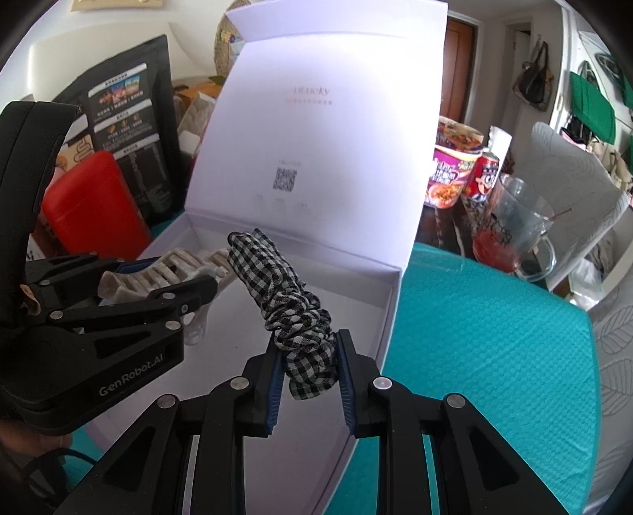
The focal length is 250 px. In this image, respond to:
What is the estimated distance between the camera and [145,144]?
22.3cm

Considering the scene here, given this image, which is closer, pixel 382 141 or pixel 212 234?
pixel 382 141

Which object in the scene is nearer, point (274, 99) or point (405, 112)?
point (405, 112)

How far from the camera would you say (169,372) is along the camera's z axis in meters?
0.165

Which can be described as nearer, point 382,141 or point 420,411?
point 420,411

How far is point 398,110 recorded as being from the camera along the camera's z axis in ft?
0.534

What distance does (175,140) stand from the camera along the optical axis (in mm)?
248

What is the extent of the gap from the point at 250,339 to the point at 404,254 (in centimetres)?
13.9

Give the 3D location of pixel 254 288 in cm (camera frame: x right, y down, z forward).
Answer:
(-3.0, 1.5, 11.5)

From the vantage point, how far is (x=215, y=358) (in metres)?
0.177

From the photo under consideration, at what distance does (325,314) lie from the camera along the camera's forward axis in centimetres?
10.7

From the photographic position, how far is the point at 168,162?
0.258m

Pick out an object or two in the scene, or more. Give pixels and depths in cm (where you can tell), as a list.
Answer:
- black-and-white checked scrunchie (284,294): 10.8 cm
- teal mat (496,342): 17.7 cm
- noodle cup (452,178): 29.7 cm
- glass jug (512,226)
- can (486,174): 32.7 cm

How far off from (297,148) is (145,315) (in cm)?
16.3

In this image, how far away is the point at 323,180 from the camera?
0.184 m

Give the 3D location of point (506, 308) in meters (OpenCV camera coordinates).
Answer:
(0.200, 0.050, 0.197)

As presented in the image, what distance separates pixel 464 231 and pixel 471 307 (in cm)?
14.9

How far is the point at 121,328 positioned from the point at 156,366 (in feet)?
0.087
